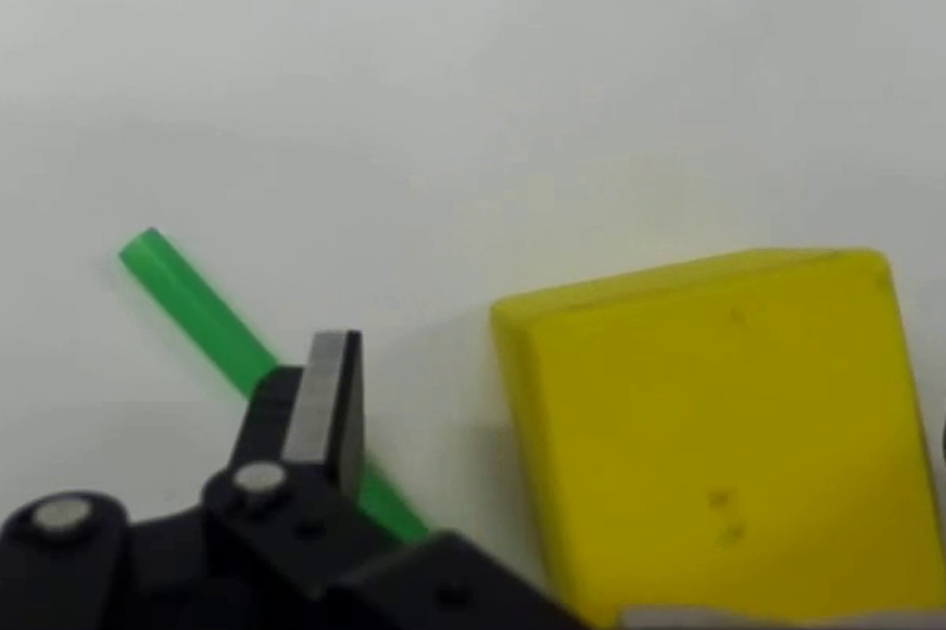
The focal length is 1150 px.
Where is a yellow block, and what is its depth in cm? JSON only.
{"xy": [709, 383], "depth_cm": 15.4}
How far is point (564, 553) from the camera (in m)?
0.156
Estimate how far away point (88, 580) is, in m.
0.101
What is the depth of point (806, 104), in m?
0.204
